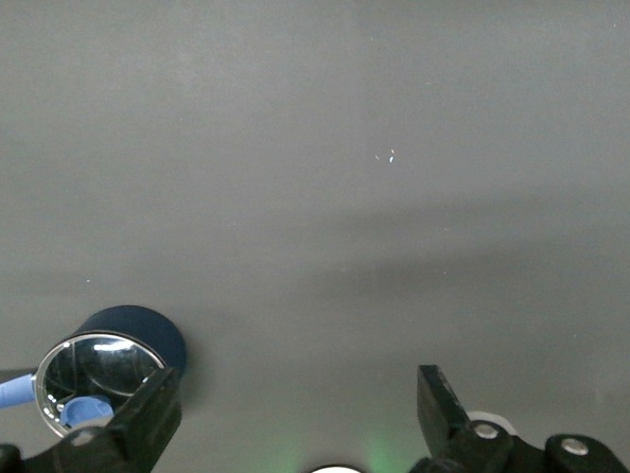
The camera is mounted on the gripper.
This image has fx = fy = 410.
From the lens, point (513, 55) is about 50.7 cm away.
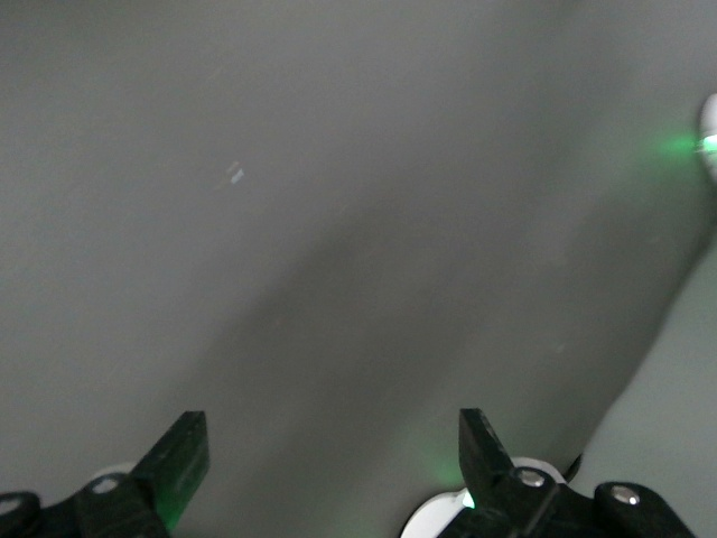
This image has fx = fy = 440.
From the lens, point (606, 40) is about 72.0 cm away.
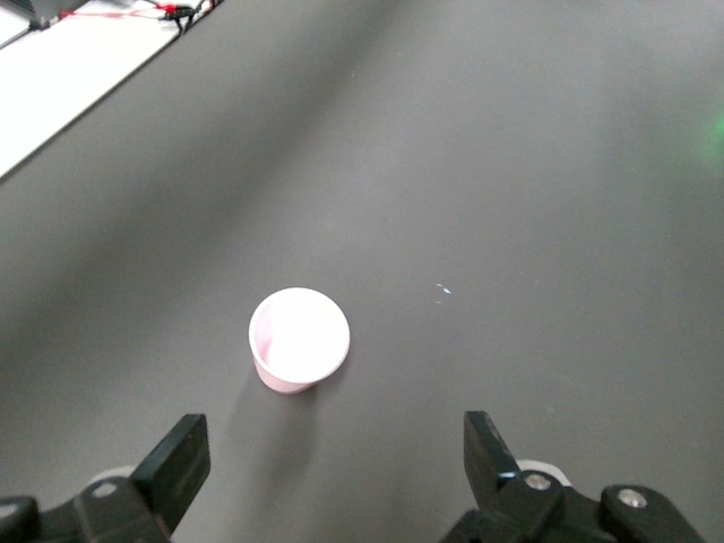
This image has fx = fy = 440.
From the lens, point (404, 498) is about 38.0 cm away.
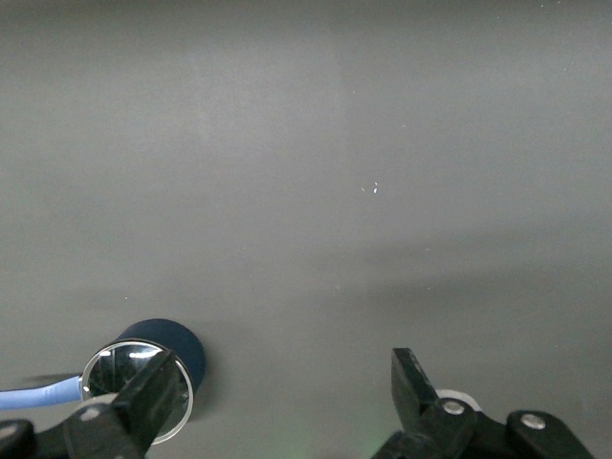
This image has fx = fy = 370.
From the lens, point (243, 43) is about 53.4 cm away.
